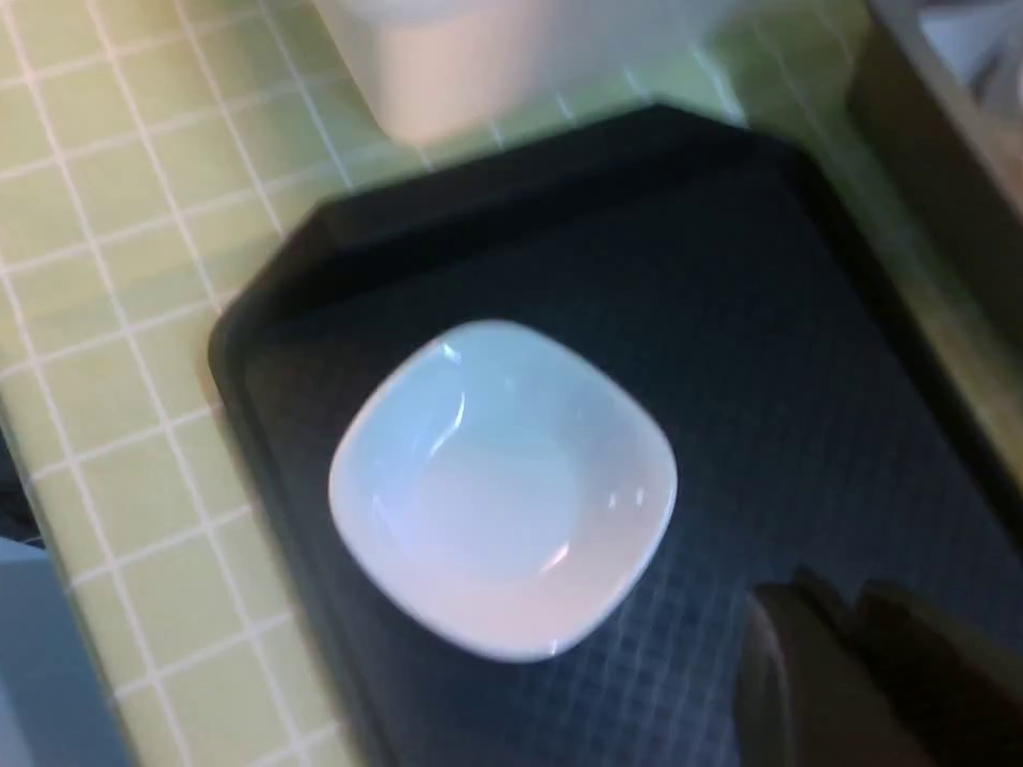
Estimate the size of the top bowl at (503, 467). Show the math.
Real span ≈ 13.1 cm
Edge pixels: (376, 390), (627, 591)
Span in the image = √((627 − 376)² + (591 − 390)²) = 322 px
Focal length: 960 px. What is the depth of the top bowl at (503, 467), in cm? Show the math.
Distance = focal length × real span / span in the image = 960 × 13.1 / 322 = 39.1 cm
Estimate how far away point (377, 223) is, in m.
0.43
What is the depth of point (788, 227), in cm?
48.0
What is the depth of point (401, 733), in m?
0.38
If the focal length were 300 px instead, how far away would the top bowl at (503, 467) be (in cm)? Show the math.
Distance = focal length × real span / span in the image = 300 × 13.1 / 322 = 12.2 cm
